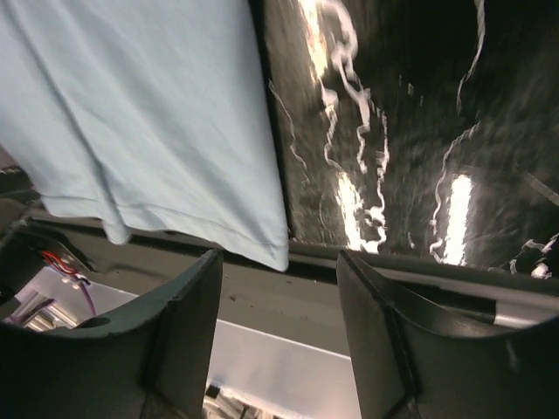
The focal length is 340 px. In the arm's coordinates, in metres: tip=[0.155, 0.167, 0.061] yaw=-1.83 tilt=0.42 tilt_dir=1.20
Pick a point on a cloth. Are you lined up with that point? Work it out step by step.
Cloth: at (134, 121)
Going straight down, the gripper lands at: (321, 180)
Error right in the picture: about -0.113 m
Error up in the picture: about 0.013 m
Picture right, in the arm's axes = (cos(yaw), sin(yaw)) = (cos(-1.83), sin(-1.83)) = (-0.256, -0.967)
Picture up, in the arm's axes = (-sin(yaw), cos(yaw)) = (0.967, -0.256)
Move = error right * picture right + error up * picture up = -0.113 * (-0.256, -0.967) + 0.013 * (0.967, -0.256) = (0.041, 0.106) m
New position = tip + move = (0.155, 0.167) + (0.041, 0.106) = (0.196, 0.273) m
Distance to move = sqrt(0.041^2 + 0.106^2) = 0.114 m
Lined up (within 0.02 m)? 0.114 >= 0.02, so no
